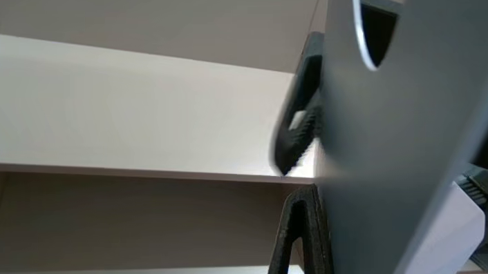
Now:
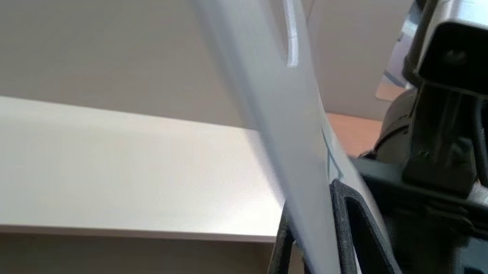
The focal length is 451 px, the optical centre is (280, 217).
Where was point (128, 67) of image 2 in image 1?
[149, 5]
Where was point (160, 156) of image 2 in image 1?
[183, 98]
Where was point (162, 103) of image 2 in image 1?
[184, 43]
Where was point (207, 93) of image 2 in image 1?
[229, 32]
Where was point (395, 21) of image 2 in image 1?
out of view
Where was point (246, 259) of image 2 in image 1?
[268, 203]
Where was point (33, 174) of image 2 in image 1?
[62, 115]
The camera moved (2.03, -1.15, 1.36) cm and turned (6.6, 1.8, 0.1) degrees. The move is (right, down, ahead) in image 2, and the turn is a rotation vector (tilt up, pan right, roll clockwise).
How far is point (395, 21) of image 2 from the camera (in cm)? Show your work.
Same point in image 1: out of view, so can't triangulate
Depth ≈ 105.7 cm
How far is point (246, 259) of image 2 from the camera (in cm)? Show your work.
Same point in image 1: (268, 203)
Lens distortion: small
Without the rotation = (268, 203) rotated by (-6.6, -1.8, -0.1) degrees = (254, 255)
Parallax in x = 254 - 246 = 8 px, too small to triangulate
Depth ≈ 131.3 cm
